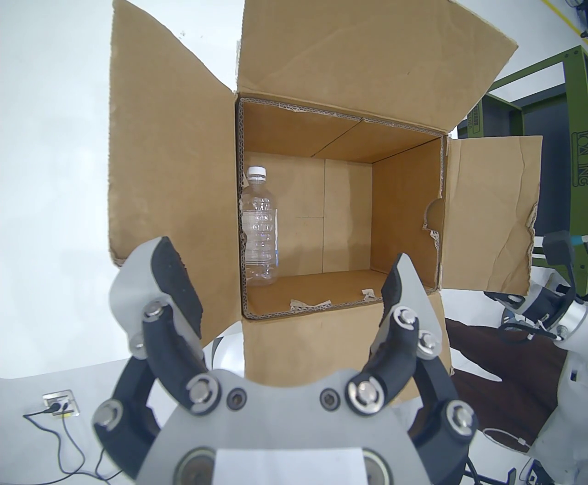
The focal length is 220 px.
how far away is the point at (98, 59) from the camera in this shot
[A] 290 mm
[B] 169 mm
[C] 500 mm
A
Are the camera and the point at (52, 324) separated by more than 100 mm?
[A] No
[B] Yes
B
i need the depth for the point at (379, 312)
[A] 200 mm
[B] 282 mm
[C] 397 mm
B
distance camera the point at (308, 183)
[A] 414 mm
[B] 1385 mm
[C] 757 mm
[D] 226 mm
A
Depth to the point at (320, 366), please.
[A] 67 mm
[B] 129 mm
[C] 248 mm
C
